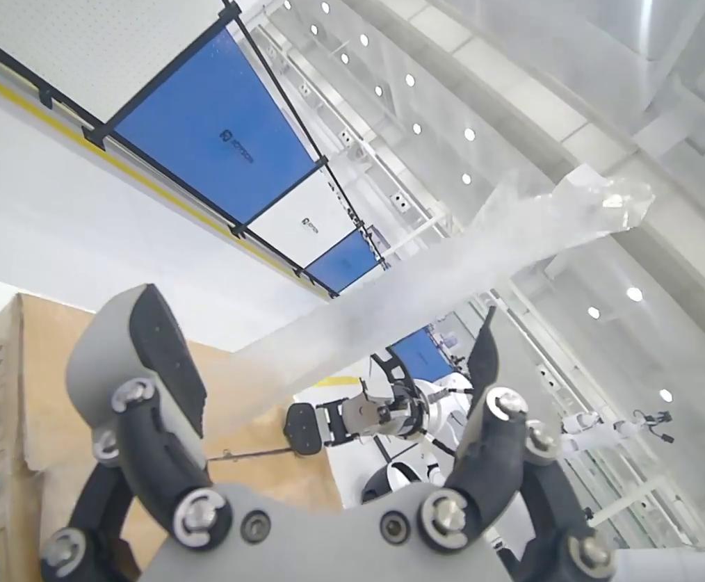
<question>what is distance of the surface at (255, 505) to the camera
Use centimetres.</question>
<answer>Approx. 6.0 cm.</answer>
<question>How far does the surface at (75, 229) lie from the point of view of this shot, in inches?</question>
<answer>Approx. 52.0 in.</answer>
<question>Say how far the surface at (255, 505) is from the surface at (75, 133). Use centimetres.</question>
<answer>Approx. 245.4 cm.</answer>
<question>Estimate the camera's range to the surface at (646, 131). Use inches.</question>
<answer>Approx. 165.6 in.</answer>
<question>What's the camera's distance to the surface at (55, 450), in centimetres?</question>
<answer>Approx. 15.0 cm.</answer>
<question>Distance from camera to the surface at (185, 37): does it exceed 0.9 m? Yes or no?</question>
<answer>Yes.</answer>
